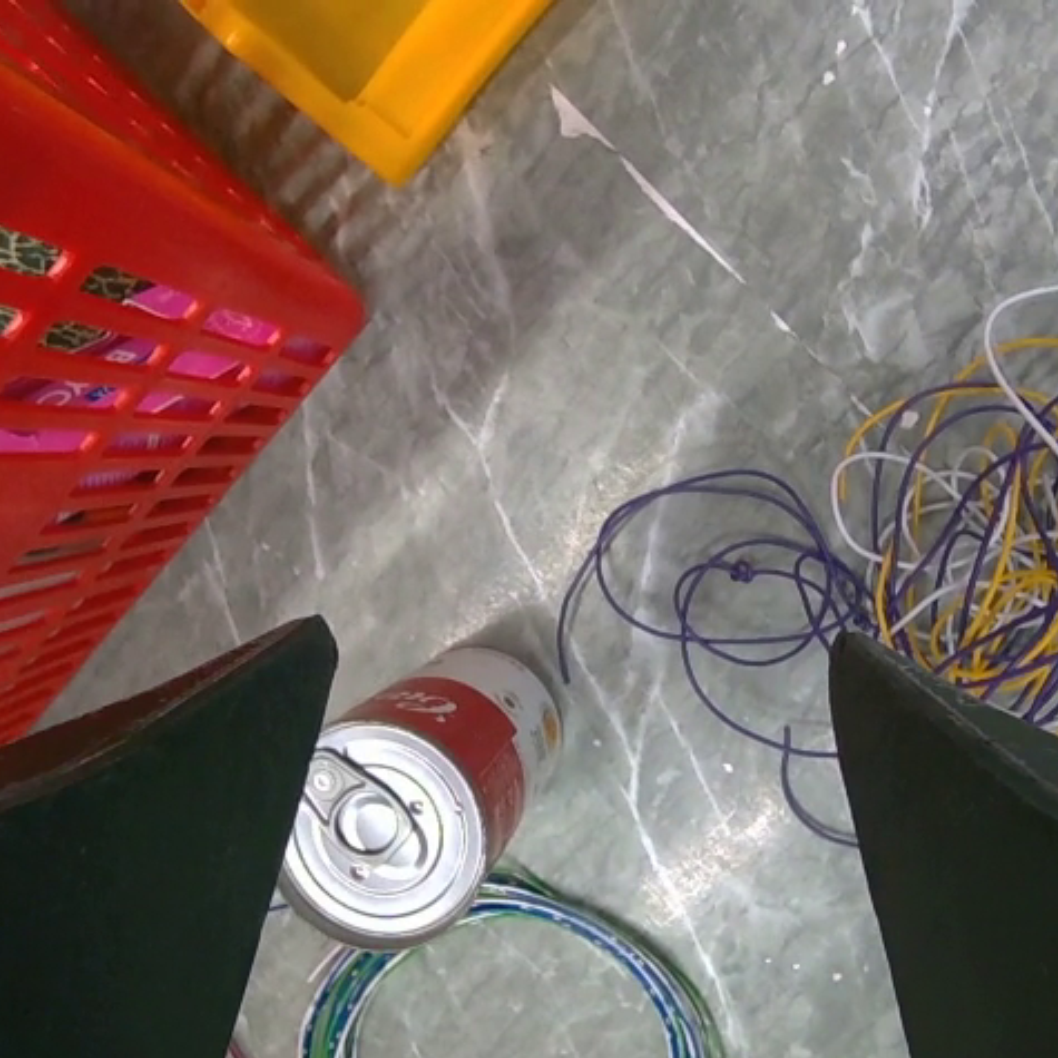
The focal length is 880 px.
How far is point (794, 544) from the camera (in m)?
0.316
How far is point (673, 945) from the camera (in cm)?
33.6
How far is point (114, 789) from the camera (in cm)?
8.5
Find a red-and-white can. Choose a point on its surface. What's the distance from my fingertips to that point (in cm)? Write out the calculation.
Where the fingertips would meet: at (577, 644), depth ~ 14.9 cm
Red-and-white can: at (424, 778), depth ~ 24.0 cm
Forward = object depth - fingertip depth = 24.0 - 14.9 = 9.1 cm
Right of the fingertips ~ -4.6 cm
Down from the fingertips ~ 4.8 cm
Total distance = sqrt(forward**2 + right**2 + down**2) = sqrt(9.1**2 + (-4.6)**2 + 4.8**2) = 11.3 cm
